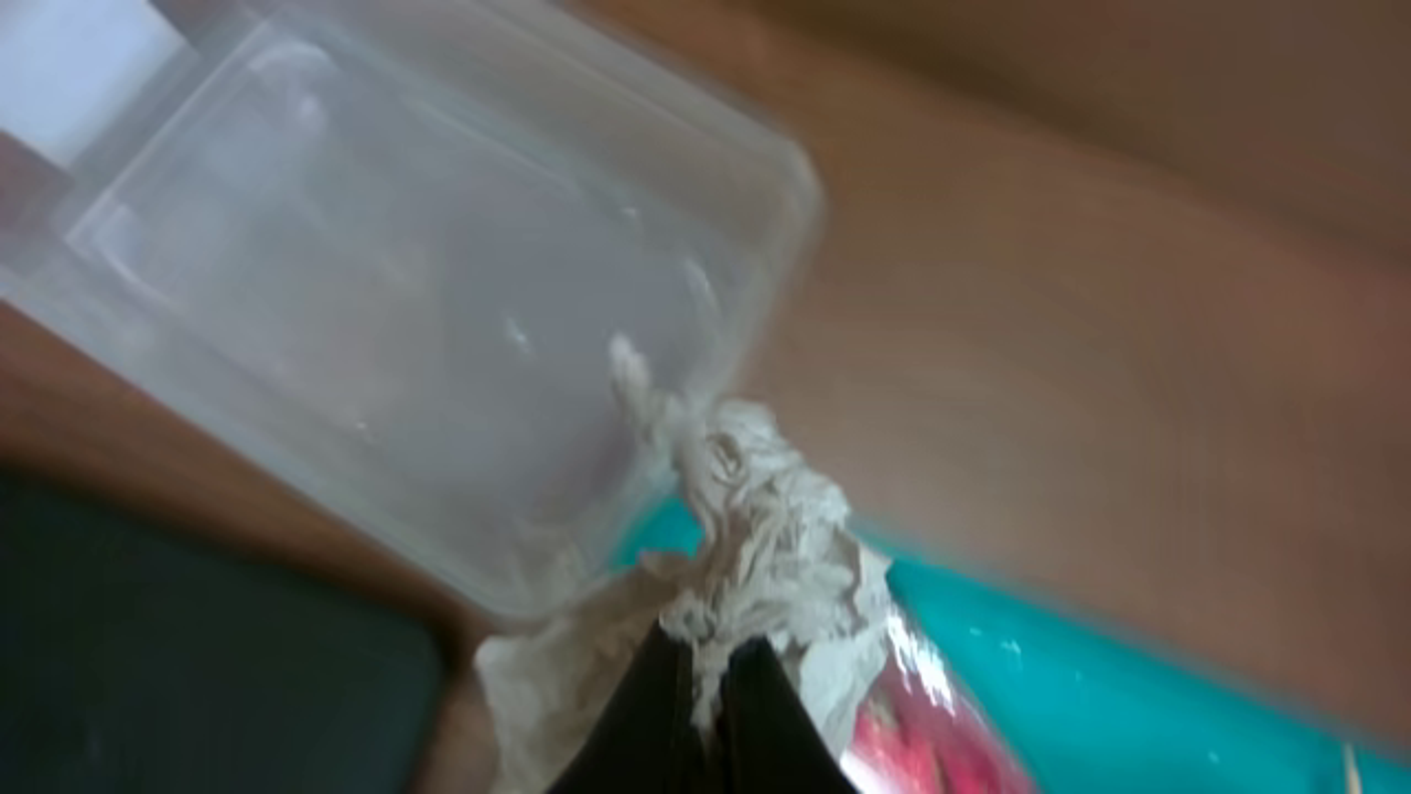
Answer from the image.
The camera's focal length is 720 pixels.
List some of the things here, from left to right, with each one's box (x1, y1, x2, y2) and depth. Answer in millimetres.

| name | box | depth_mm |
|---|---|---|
| clear plastic container | [0, 0, 820, 615] | 345 |
| black object | [0, 472, 445, 794] | 296 |
| teal plastic package | [615, 498, 1411, 794] | 308 |

